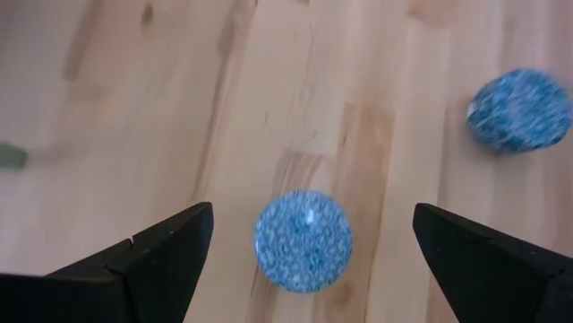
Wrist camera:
How far away from the viewer does the holder @ (x=303, y=241) sit? A rough figure will do.
That's 18 cm.
how much sideways and how much vertical for the gripper to target the holder @ (x=303, y=241)
A rough figure will do.
Needs 0 cm left and 5 cm down to point at the holder @ (x=303, y=241).
